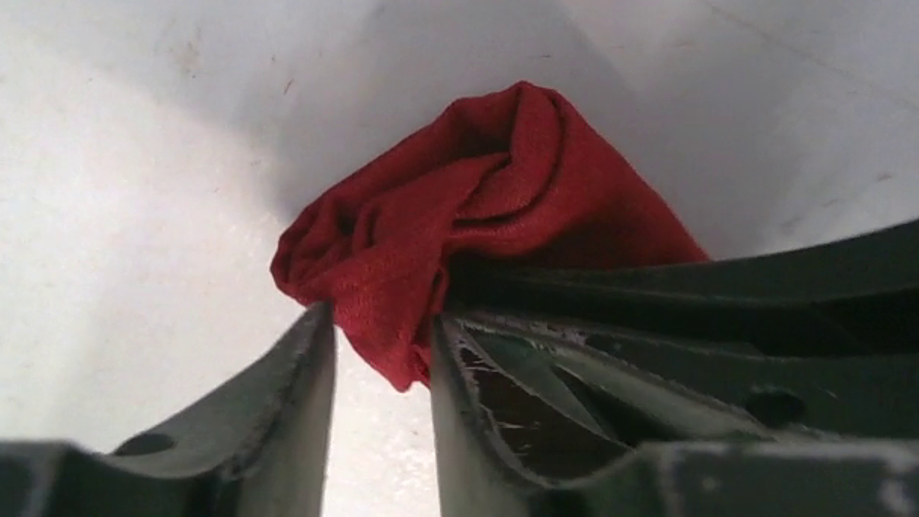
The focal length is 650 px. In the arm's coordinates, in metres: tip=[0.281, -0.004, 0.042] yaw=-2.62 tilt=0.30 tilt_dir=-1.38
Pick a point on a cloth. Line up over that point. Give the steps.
Cloth: at (504, 186)
Spot straight below the gripper: (378, 326)
Offset right in the image ≈ 0.029 m
Offset up in the image ≈ 0.029 m
Image right, in the arm's axes = (cos(yaw), sin(yaw)) = (cos(-2.62), sin(-2.62)) = (-0.867, -0.498)
Image up, in the arm's axes = (-sin(yaw), cos(yaw)) = (0.498, -0.867)
Move = offset right * image right + offset up * image up = 0.029 * (-0.867, -0.498) + 0.029 * (0.498, -0.867) = (-0.011, -0.040) m
Goal = tip + move = (0.281, -0.004) + (-0.011, -0.040) = (0.270, -0.044) m
Length of the move = sqrt((-0.011)^2 + (-0.040)^2) = 0.041 m
Already lined up (within 0.02 m)? 0.041 >= 0.02, so no
